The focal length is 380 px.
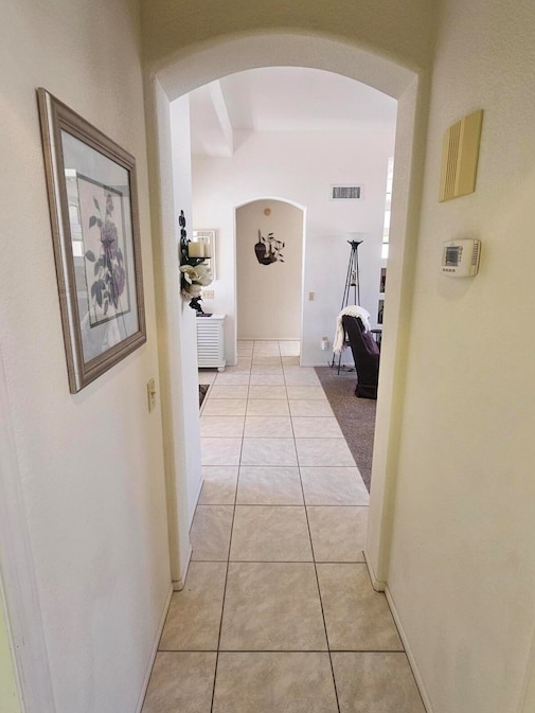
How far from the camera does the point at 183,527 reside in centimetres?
200

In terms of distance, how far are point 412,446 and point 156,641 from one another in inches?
54.4

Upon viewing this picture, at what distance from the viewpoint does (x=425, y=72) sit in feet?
4.65

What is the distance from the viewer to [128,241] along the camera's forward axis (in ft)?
4.20

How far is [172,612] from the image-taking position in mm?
1857

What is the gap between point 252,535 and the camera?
92.1 inches

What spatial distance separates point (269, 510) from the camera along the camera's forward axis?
2.56 m

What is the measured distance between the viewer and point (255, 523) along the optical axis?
7.99 ft

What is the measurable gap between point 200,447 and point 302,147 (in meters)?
3.96

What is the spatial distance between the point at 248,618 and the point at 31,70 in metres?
2.14

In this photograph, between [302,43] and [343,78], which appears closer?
[302,43]

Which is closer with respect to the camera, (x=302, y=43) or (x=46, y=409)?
(x=46, y=409)

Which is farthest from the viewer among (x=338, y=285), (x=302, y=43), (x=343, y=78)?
(x=338, y=285)

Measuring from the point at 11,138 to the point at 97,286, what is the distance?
0.42 m

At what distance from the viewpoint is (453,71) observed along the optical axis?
49.3 inches

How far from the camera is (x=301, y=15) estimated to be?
54.5 inches

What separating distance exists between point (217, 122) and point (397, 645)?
4.16 meters

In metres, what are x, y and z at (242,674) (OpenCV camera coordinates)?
(-0.10, 1.29, 1.60)

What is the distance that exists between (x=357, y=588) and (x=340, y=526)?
448mm

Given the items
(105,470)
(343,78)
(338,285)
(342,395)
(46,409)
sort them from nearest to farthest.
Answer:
(46,409) < (105,470) < (343,78) < (342,395) < (338,285)

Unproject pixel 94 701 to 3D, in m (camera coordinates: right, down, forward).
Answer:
(-0.48, 0.96, 1.10)

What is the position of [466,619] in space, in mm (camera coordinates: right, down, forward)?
(610, 801, 1194)

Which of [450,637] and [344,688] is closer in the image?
[450,637]
